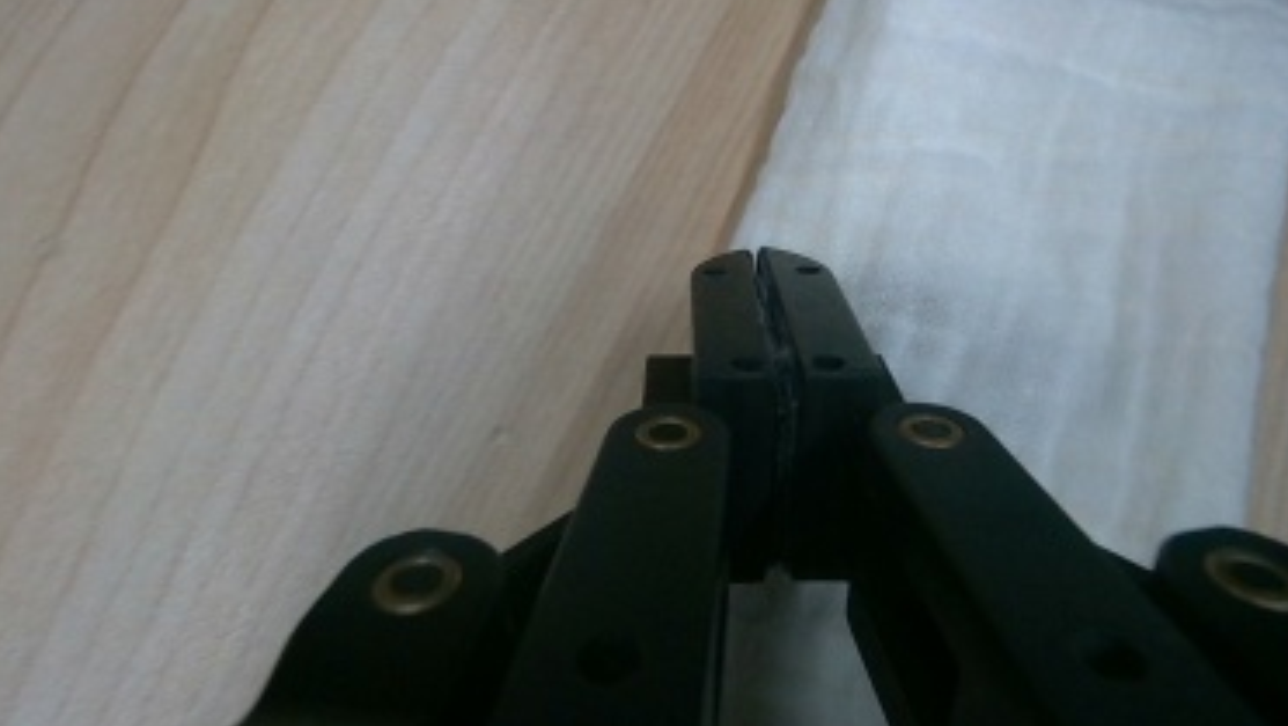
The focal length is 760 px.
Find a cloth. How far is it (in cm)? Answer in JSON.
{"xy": [1025, 171], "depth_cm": 12.5}
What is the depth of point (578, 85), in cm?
12.5
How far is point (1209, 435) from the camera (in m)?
0.115
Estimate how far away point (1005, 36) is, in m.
0.132
